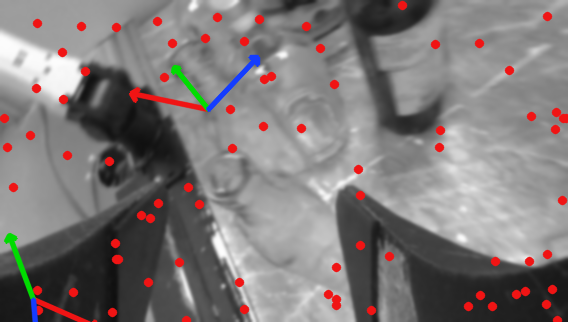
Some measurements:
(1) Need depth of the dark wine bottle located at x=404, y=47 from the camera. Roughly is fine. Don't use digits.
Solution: Thirty centimetres.
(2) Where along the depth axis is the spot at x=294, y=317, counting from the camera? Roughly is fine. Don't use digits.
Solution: Forty-one centimetres.
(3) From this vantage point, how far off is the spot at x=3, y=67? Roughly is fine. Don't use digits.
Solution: Forty-one centimetres.
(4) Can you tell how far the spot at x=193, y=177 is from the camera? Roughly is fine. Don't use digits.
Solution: Fifty-three centimetres.
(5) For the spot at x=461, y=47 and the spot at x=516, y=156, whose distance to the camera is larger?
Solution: The spot at x=461, y=47.
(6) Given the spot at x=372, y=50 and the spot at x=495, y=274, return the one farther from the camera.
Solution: The spot at x=372, y=50.
